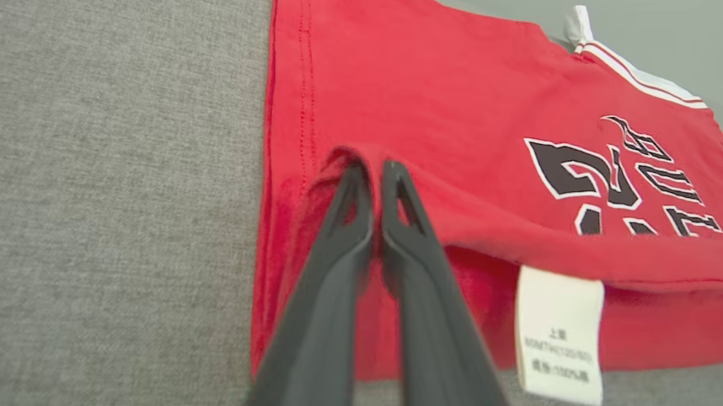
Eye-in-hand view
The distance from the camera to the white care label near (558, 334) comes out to 11.3cm.
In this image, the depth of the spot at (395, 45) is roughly 22.6cm.
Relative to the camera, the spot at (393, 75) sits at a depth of 21.2cm.
